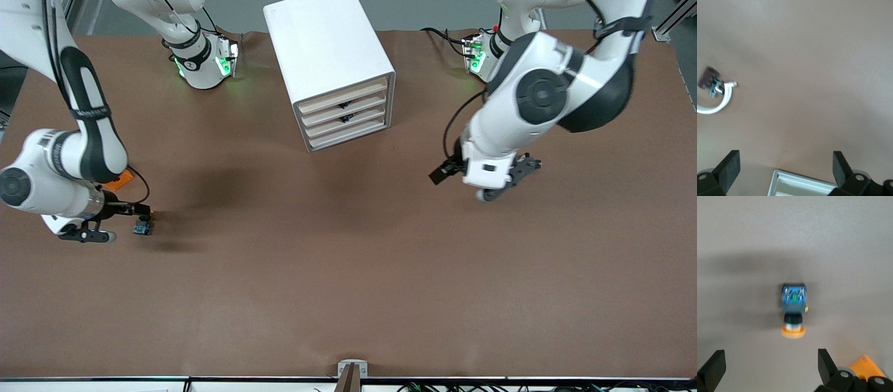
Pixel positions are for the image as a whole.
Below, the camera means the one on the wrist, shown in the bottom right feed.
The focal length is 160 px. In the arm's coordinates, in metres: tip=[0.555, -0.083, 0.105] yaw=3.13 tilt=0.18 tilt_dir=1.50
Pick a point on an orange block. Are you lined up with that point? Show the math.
Orange block: at (865, 368)
Where the gripper would land: (775, 313)
Gap right in the image ≈ 0.151 m
Gap up in the image ≈ -0.093 m
Image right, in the arm's axes = (cos(yaw), sin(yaw)) = (cos(3.13), sin(3.13)) = (-1.000, 0.012)
Image up, in the arm's axes = (-sin(yaw), cos(yaw)) = (-0.012, -1.000)
Move = gap right × image right + gap up × image up = 0.151 × (-1.000, 0.012) + (-0.093) × (-0.012, -1.000) = (-0.150, 0.095) m
Target = tip + move = (0.555, -0.083) + (-0.150, 0.095) = (0.405, 0.012) m
Length of the move = √((-0.150)² + 0.095²) = 0.178 m
Lined up (within 0.02 m)? 0.178 ≥ 0.02, so no
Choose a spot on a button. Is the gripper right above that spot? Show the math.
Button: at (793, 311)
Where the gripper would land: (775, 313)
Gap right in the image ≈ 0.028 m
Gap up in the image ≈ 0.015 m
Image right, in the arm's axes = (cos(yaw), sin(yaw)) = (cos(3.13), sin(3.13)) = (-1.000, 0.012)
Image up, in the arm's axes = (-sin(yaw), cos(yaw)) = (-0.012, -1.000)
Move = gap right × image right + gap up × image up = 0.028 × (-1.000, 0.012) + 0.015 × (-0.012, -1.000) = (-0.028, -0.015) m
Target = tip + move = (0.555, -0.083) + (-0.028, -0.015) = (0.527, -0.098) m
Length of the move = √((-0.028)² + (-0.015)²) = 0.032 m
Lined up (within 0.02 m)? 0.032 ≥ 0.02, so no
